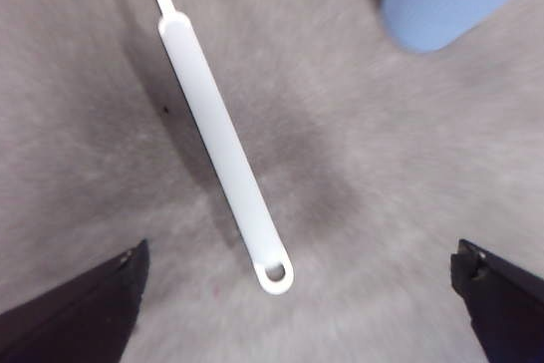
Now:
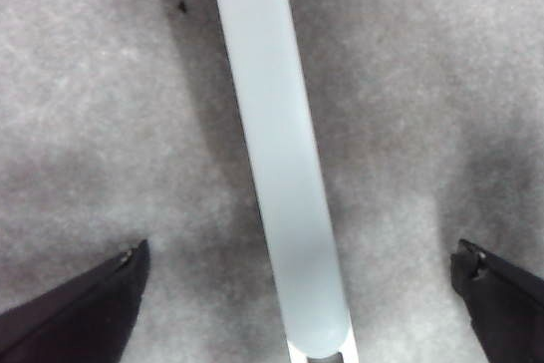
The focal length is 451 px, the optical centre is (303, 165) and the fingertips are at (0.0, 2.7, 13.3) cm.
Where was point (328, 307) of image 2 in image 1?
[270, 238]
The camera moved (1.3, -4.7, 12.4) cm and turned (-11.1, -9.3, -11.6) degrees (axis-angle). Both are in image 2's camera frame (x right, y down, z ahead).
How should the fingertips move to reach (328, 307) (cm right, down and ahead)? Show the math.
In image 1: (270, 238)
Lens distortion: small
Without the rotation = (270, 238) rotated by (11.1, 9.3, 11.6) degrees = (338, 150)
Parallax in y = 150 − 307 = -157 px
Pixels from centre = 150 − 165 = -15 px
Depth = (focal length × move down − pixels from centre × move ahead) ÷ parallax = (451 × (-4.7) − (-15) × 12.4) ÷ (-157) = (-2119.7 − (-186)) ÷ (-157) = -1933.7 ÷ (-157) = 12.3 cm
Right of the camera = (x − centre x) × depth ÷ focal length = (328 − 303) × 12.3 ÷ 451 = 0.7 cm
Down from the camera = (y − centre y) × depth ÷ focal length = (307 − 165) × 12.3 ÷ 451 = 3.9 cm
From the fingertips = (right, down, depth) − fingertips = (0.7, 3.9, 12.3) − (0.0, 2.7, 13.3) = (0.7, 1.2, -1.0) cm
Between the fingers? yes
